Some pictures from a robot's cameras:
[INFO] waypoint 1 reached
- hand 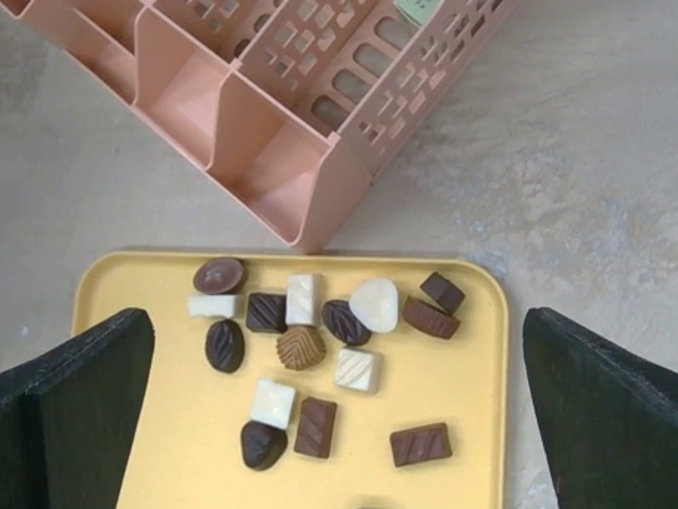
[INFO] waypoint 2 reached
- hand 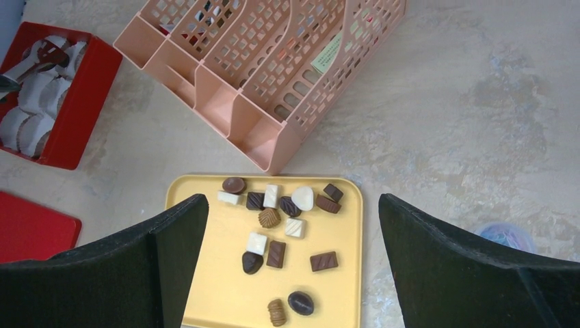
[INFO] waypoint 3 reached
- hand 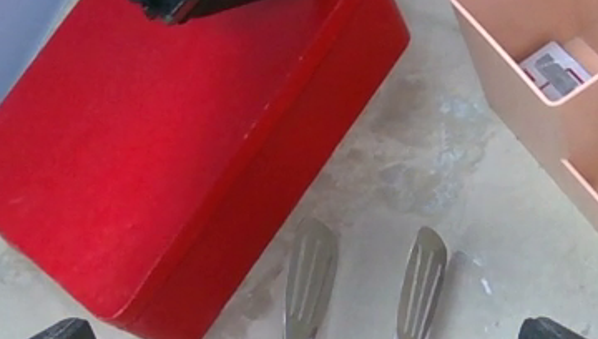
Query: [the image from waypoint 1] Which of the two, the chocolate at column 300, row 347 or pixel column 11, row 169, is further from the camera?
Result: pixel column 11, row 169
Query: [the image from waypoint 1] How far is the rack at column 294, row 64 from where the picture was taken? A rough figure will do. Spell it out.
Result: forty-two centimetres
